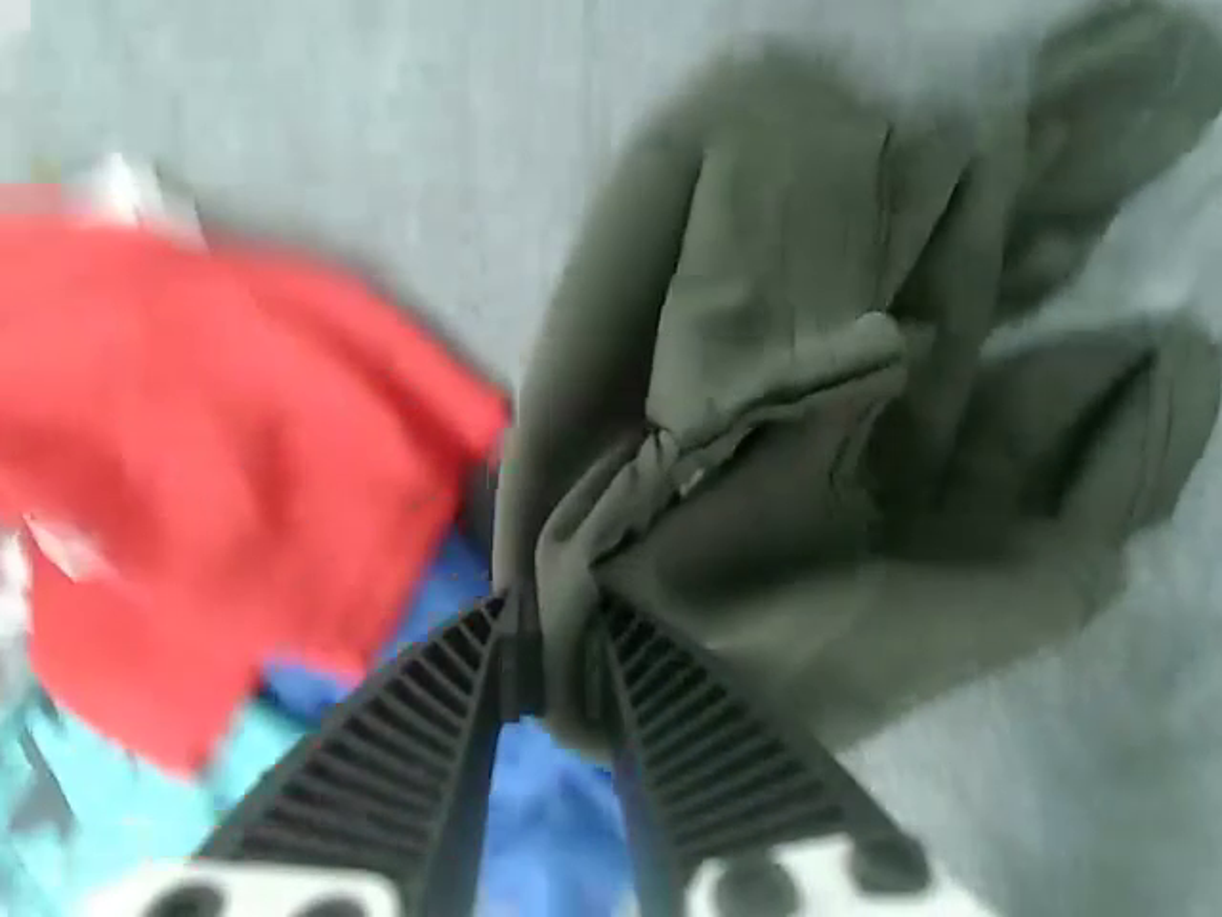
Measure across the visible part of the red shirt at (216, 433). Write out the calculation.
True span ≈ 15.6 cm
Opposite edges: (125, 748), (269, 250)
Span in pixels = √((269 - 125)² + (748 - 250)²) = 518 px
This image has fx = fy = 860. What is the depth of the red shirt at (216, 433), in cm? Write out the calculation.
Distance = focal length × true span / span in pixels = 860 × 15.6 / 518 = 25.9 cm
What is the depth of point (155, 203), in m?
0.31
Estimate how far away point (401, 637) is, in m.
0.23
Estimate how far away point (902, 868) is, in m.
0.07
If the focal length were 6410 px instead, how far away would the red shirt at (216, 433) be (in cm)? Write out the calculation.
Distance = focal length × true span / span in pixels = 6410 × 15.6 / 518 = 193.0 cm
